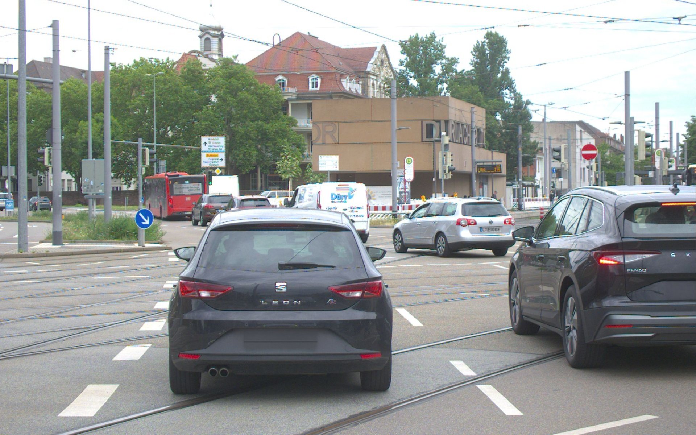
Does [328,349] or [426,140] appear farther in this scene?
[426,140]

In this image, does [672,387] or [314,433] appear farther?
[672,387]

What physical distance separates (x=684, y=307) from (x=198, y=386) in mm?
3820

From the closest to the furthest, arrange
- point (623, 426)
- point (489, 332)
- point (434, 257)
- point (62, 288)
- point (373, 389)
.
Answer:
1. point (623, 426)
2. point (373, 389)
3. point (489, 332)
4. point (62, 288)
5. point (434, 257)

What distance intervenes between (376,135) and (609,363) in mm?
69916

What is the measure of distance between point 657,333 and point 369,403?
7.57 feet

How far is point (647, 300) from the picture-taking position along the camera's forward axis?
9.86 metres

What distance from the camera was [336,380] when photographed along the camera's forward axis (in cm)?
877

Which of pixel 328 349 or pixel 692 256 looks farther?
pixel 692 256

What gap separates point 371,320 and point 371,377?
40 centimetres

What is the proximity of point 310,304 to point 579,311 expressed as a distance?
130 inches

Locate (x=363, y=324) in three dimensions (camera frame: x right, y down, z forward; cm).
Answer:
(12, 78, 877)

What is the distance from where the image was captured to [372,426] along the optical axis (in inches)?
327

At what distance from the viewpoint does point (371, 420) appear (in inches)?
335

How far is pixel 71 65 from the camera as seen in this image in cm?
4047

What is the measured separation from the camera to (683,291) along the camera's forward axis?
32.1 ft

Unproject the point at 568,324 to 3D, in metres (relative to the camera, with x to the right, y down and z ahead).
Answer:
(2.06, 1.02, 11.47)

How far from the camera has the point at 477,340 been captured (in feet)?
43.1

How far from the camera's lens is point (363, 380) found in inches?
345

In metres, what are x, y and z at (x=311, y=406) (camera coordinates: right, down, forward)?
(-0.25, 1.40, 9.05)

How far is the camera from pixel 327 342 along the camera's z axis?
339 inches

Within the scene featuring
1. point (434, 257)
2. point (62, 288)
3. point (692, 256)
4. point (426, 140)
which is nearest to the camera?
point (692, 256)

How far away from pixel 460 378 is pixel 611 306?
1459mm
